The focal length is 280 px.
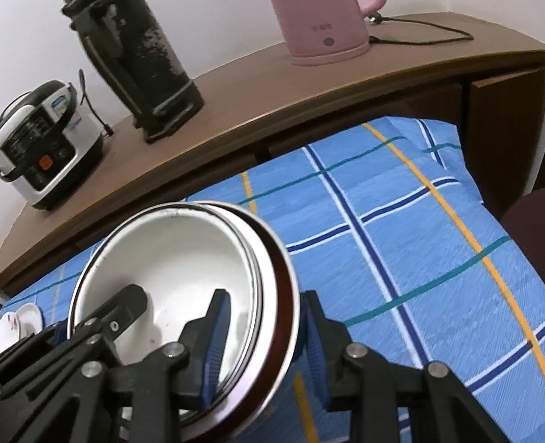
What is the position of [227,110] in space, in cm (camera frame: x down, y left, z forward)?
(-15.6, 6.2, 36.1)

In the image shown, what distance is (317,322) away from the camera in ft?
0.30

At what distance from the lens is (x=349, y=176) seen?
0.859 feet

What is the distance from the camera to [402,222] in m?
0.21

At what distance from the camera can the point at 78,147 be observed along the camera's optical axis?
0.38m

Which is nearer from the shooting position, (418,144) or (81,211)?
(418,144)

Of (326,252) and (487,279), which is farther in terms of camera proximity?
(326,252)

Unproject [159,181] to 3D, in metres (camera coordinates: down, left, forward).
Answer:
(-0.052, 0.146, 0.334)

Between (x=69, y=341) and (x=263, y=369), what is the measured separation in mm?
80

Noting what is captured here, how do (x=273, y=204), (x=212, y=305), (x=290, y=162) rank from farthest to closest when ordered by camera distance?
(x=290, y=162), (x=273, y=204), (x=212, y=305)

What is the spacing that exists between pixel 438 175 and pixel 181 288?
234 millimetres

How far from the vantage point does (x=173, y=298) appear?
153 mm

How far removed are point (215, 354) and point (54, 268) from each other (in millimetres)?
494

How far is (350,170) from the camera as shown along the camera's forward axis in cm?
26.6

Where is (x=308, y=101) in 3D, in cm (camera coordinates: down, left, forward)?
(-14.2, -4.3, 30.6)

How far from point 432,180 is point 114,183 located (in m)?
0.39

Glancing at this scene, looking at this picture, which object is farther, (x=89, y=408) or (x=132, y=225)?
(x=132, y=225)

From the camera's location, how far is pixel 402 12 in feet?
1.78

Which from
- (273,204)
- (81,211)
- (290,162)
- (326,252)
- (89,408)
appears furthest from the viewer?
(81,211)

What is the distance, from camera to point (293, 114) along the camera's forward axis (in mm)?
313

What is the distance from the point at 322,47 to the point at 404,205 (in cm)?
28.5

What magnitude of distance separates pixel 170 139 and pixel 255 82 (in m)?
0.17

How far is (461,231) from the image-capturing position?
0.18 meters
